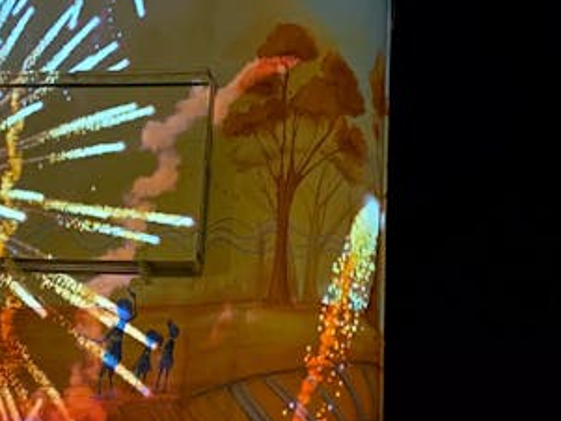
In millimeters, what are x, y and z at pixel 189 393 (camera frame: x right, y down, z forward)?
(-953, 1927, 12355)

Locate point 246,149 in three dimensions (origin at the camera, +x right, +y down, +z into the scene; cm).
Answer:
(-38, -68, 1332)

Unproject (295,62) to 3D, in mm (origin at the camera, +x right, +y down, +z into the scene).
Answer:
(159, -1682, 13651)

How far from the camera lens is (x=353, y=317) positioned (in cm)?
1291

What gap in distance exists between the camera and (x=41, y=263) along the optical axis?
12942mm

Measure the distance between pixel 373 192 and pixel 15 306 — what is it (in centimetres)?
421

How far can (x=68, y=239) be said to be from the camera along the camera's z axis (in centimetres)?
1302

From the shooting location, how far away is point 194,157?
1319 centimetres

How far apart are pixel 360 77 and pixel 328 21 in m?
0.75

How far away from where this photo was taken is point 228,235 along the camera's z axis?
13.0 meters

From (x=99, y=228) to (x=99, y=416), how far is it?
82.8 inches

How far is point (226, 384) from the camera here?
12.4 meters

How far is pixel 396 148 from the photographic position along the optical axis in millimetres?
18310

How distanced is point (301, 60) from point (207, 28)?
117 cm

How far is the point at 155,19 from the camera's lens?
45.8 feet

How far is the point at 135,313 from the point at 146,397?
93cm

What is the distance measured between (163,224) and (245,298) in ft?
4.03

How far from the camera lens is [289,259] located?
12.9 m
